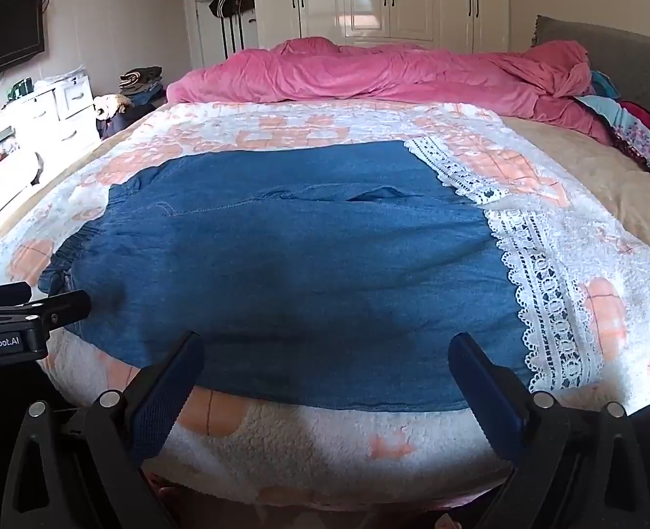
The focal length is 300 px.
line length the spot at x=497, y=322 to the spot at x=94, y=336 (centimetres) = 31.3
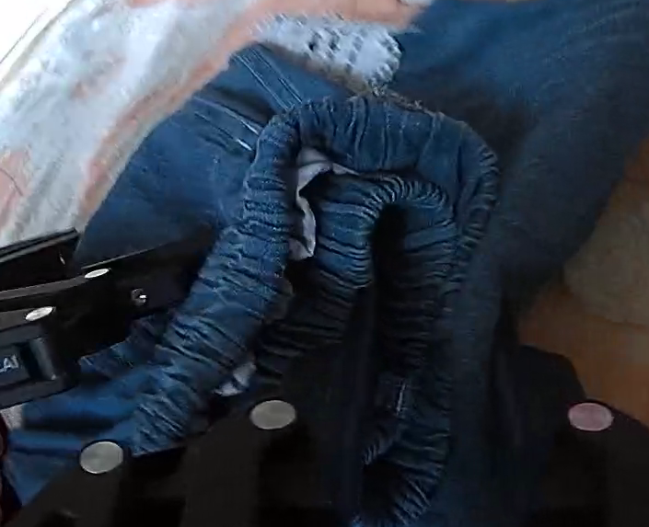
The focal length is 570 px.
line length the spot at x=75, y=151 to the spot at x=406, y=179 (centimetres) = 30.1
